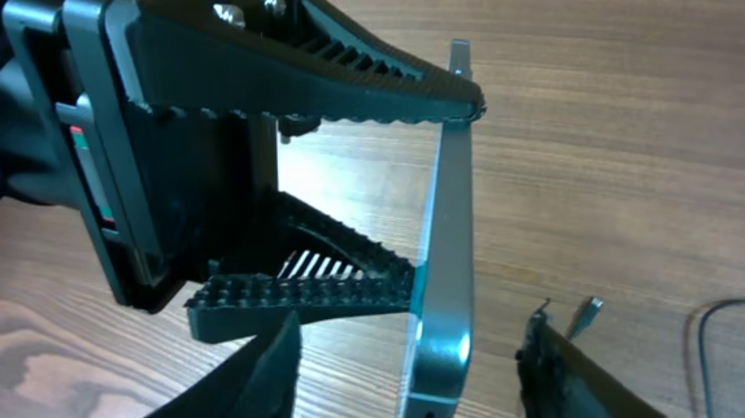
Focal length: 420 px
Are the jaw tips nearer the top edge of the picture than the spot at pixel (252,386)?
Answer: Yes.
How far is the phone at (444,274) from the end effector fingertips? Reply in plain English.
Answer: The straight-line distance between the gripper tips and the phone at (444,274) is 3 cm.
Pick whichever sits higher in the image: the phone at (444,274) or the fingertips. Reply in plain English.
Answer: In the image, the phone at (444,274) appears higher than the fingertips.
